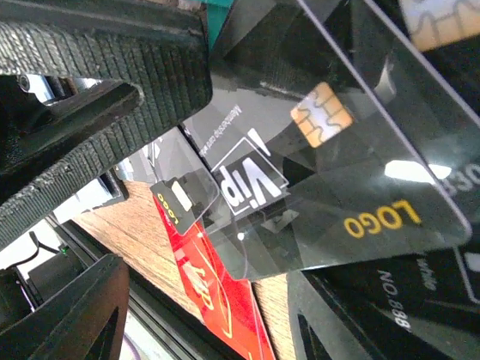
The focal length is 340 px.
* **approach-axis distance from the fingertips to the red VIP card at (x=225, y=299):** 3.5 centimetres
* **jaw alignment to the red VIP card at (x=225, y=299):** 0.8 centimetres right, 4.9 centimetres down
